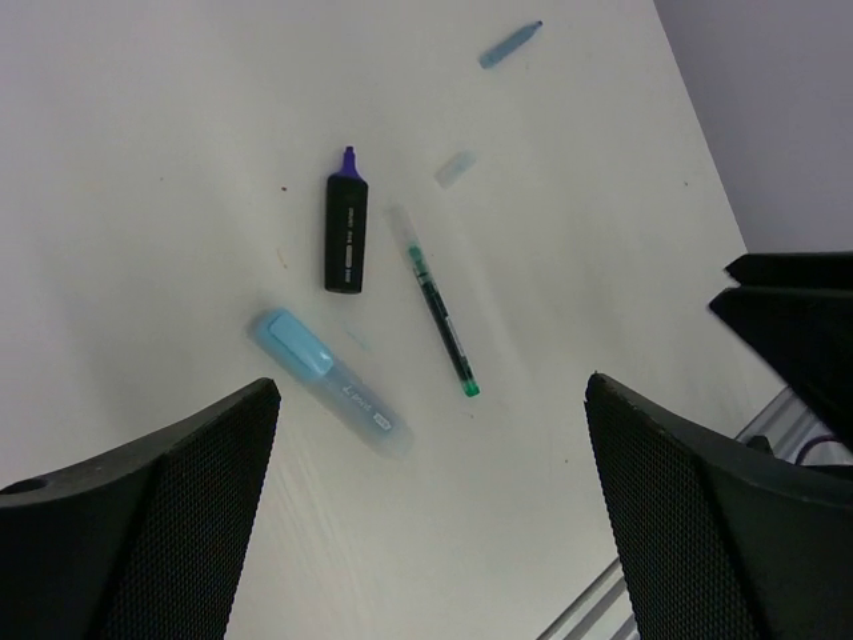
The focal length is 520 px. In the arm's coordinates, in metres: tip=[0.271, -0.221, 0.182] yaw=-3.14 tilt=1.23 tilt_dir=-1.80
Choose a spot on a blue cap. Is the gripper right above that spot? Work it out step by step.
Blue cap: pixel (285, 339)
Going straight down, the gripper lands at: (264, 429)
Error right in the image ≈ 0.003 m
Error up in the image ≈ 0.049 m
Image right, in the arm's axes = (cos(yaw), sin(yaw)) = (cos(-3.14), sin(-3.14)) = (-1.000, -0.002)
Image up, in the arm's axes = (-sin(yaw), cos(yaw)) = (0.002, -1.000)
Move = error right × image right + error up × image up = 0.003 × (-1.000, -0.002) + 0.049 × (0.002, -1.000) = (-0.003, -0.049) m
Target = tip + move = (0.271, -0.221) + (-0.003, -0.049) = (0.268, -0.270) m
Length of the move = √((-0.003)² + (-0.049)²) = 0.049 m
Lined up (within 0.02 m)? 0.049 ≥ 0.02, so no
